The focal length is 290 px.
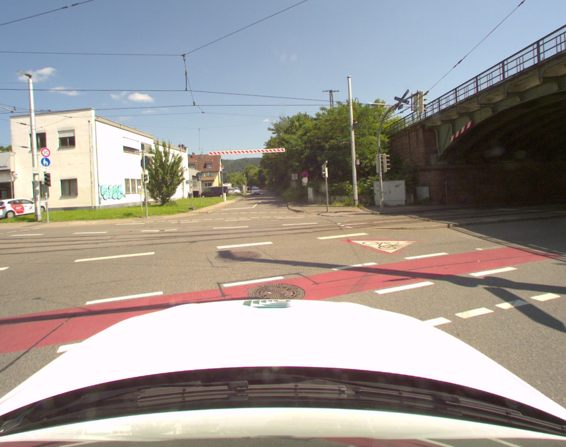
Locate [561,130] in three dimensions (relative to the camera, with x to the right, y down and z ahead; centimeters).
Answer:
(1822, -613, 1997)

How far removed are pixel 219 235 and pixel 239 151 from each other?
11686mm

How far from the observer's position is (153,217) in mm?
18939

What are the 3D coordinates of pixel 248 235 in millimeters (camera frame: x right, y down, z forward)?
(-1181, 365, 9646)

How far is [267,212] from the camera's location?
20320 mm

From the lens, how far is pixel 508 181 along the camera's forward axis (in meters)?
22.2

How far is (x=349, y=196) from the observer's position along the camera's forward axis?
23189 mm

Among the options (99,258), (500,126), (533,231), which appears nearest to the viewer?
(99,258)

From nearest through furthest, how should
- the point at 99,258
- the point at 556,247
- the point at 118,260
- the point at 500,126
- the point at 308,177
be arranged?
1. the point at 118,260
2. the point at 99,258
3. the point at 556,247
4. the point at 500,126
5. the point at 308,177

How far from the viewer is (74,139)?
23.4 meters

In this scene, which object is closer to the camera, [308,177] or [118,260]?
[118,260]

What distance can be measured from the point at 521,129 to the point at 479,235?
15453 millimetres

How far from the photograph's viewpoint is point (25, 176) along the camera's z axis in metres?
24.2

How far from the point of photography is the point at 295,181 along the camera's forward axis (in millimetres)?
38568

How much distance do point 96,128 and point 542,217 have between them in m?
30.0

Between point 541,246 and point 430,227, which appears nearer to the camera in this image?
point 541,246

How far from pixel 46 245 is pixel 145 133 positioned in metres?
26.7

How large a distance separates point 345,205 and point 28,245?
1829cm

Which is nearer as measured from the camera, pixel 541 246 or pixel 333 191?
pixel 541 246

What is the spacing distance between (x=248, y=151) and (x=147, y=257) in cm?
1474

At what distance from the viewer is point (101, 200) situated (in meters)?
24.9

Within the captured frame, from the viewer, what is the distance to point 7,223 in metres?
18.4

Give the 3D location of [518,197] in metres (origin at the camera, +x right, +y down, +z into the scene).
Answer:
(17.10, -1.99, 22.59)
